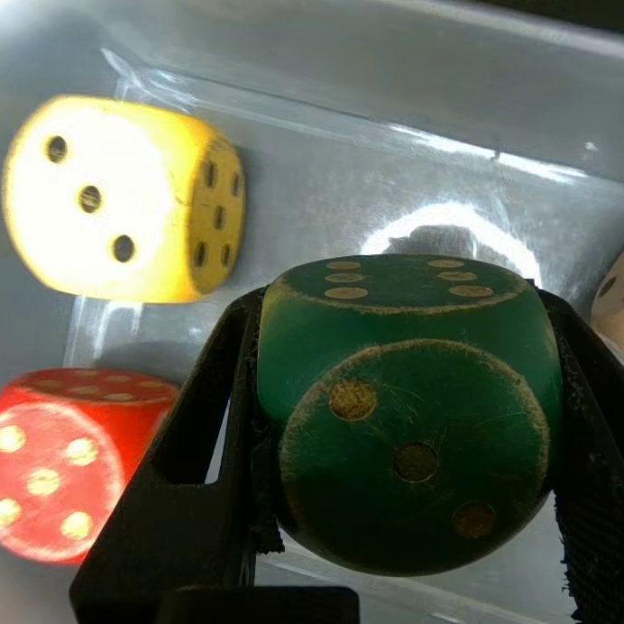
Q1. How far should the jaws open to grab the yellow die at pixel (123,199) (inches)?
A1. 2.6 inches

Q2. Say which is more distant from the camera: the yellow die at pixel (123,199) or the box at pixel (322,109).
A2. the box

Q3. Which of the red die at pixel (50,460) and the green die at pixel (408,416) is at the front, depth-wise?
A3. the green die

